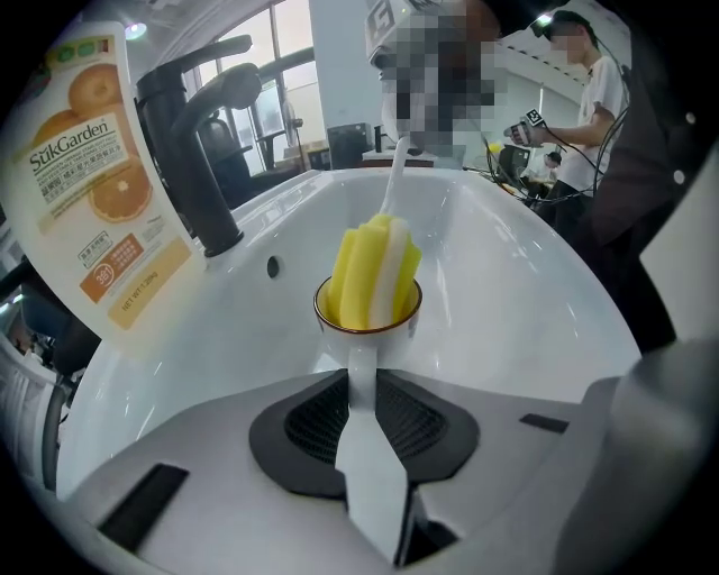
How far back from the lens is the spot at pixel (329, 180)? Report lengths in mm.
Somewhere near 298mm.
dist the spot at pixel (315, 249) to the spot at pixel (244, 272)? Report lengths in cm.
I get 11.0cm.
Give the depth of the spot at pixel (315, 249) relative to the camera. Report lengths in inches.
About 8.8in from the camera.
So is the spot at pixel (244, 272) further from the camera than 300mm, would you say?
no
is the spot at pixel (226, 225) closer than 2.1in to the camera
no
